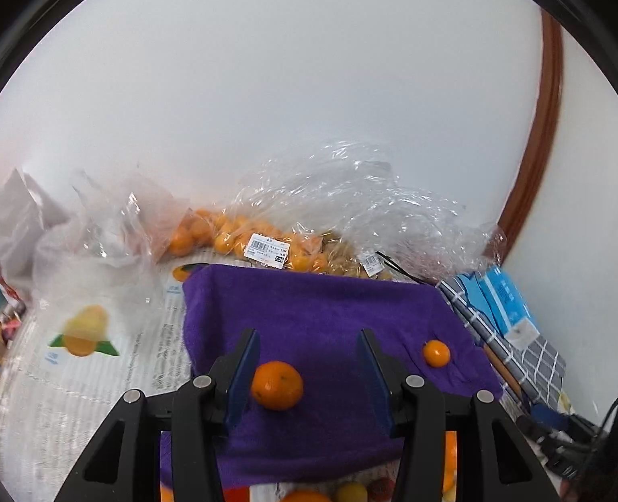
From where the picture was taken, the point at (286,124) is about 352 mm away.
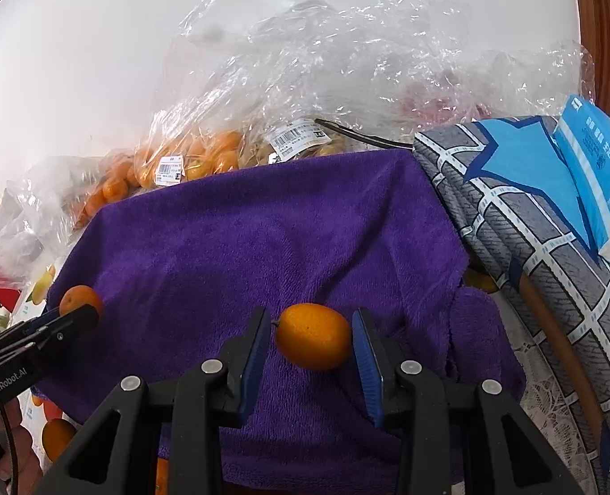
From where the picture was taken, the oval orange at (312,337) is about 112 mm away.
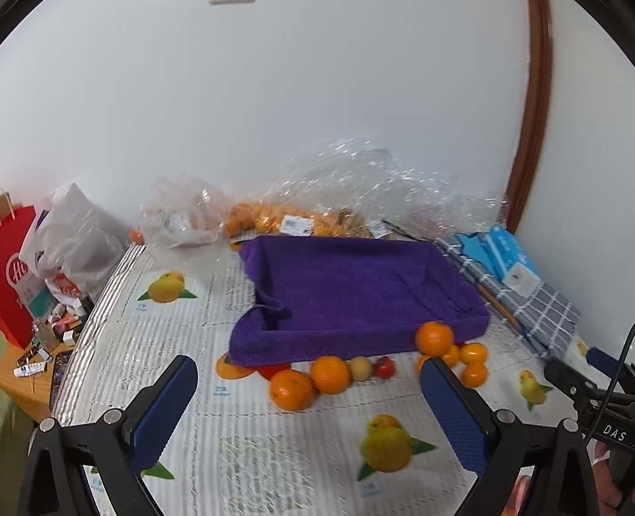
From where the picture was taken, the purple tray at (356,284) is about 404 mm away.
